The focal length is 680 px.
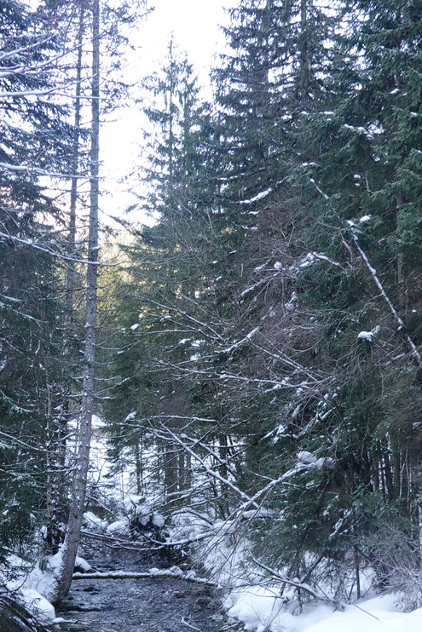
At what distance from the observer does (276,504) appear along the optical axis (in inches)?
509

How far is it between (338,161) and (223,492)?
705 cm

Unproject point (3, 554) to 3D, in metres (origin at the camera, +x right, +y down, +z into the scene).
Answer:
(-3.05, 3.52, 9.39)

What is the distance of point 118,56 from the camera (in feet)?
48.7

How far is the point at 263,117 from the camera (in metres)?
18.2

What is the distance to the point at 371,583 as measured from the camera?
40.1 ft

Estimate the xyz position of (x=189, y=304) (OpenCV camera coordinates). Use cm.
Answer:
(-54, -16, 1645)

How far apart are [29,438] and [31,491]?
6.73 feet

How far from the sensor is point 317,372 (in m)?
13.0

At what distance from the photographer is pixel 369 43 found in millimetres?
13337

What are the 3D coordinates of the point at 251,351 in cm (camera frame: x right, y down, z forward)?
(77, 80, 1410)

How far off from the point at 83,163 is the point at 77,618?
31.7 ft

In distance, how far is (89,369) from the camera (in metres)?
15.1

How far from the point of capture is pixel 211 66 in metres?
19.5

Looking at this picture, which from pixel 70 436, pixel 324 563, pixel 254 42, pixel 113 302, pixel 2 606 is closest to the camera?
pixel 2 606

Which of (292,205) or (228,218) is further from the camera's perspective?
(228,218)

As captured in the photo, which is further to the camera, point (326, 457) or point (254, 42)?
point (254, 42)

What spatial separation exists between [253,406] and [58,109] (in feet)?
25.3

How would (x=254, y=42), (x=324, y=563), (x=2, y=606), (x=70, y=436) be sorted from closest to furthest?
(x=2, y=606), (x=324, y=563), (x=70, y=436), (x=254, y=42)

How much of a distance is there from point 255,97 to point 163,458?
32.2 ft

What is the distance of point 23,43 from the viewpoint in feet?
40.0

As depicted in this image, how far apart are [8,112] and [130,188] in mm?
3291
